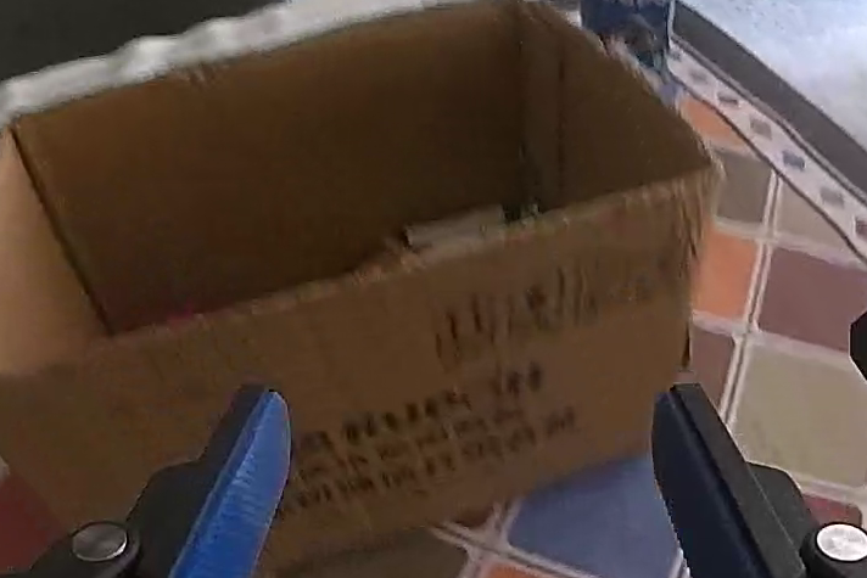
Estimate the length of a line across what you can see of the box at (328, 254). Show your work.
Physical size ≈ 19.5 cm
Endpoints: (275, 48), (400, 530)
Apparent size = √((400 − 275)² + (530 − 48)²) = 498 px
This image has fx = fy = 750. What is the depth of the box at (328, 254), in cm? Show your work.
Distance from the camera = focal length × physical size ÷ apparent size = 750 × 19.5 ÷ 498 = 29.4 cm
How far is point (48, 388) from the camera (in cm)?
16.7
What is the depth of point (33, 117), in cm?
26.4
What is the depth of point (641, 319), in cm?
23.4
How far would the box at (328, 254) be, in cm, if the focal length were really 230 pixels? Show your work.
Distance from the camera = focal length × physical size ÷ apparent size = 230 × 19.5 ÷ 498 = 9.0 cm
